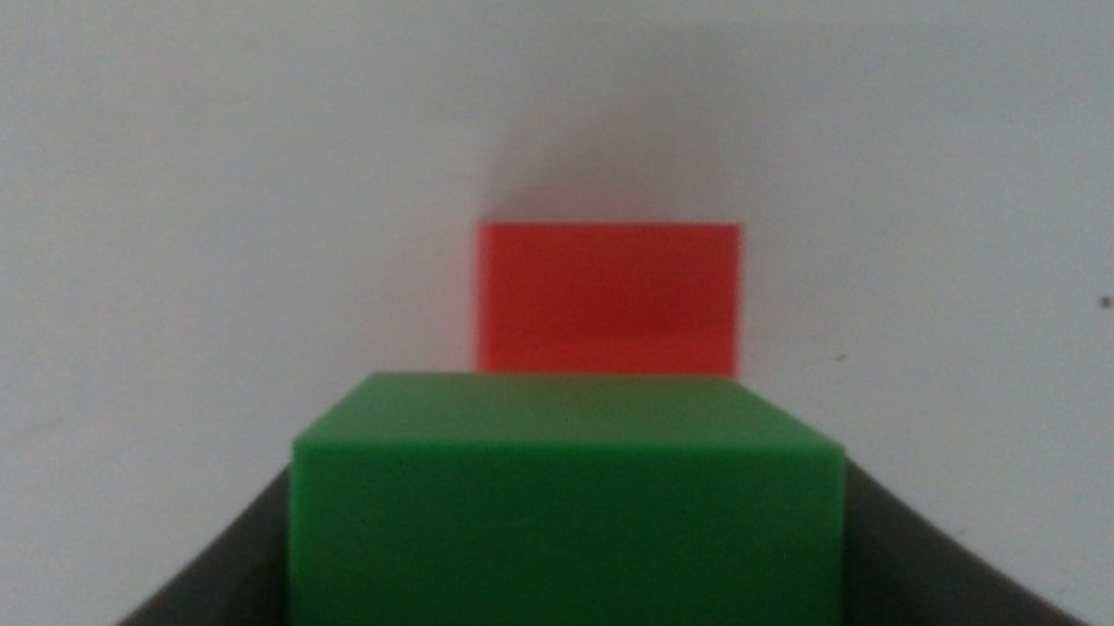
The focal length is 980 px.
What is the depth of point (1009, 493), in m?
0.247
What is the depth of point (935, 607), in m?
0.079
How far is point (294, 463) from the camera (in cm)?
9.6
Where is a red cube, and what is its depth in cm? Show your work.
Pixel: (612, 296)
Endpoints: (478, 295), (740, 300)
Span in the image = √((740 − 478)² + (300 − 295)²) = 262 px
Actual span ≈ 5.6 cm
Depth = focal length × actual span ÷ span in the image = 980 × 5.6 ÷ 262 = 20.9 cm
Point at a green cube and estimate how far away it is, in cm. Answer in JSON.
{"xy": [568, 519], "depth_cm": 9.8}
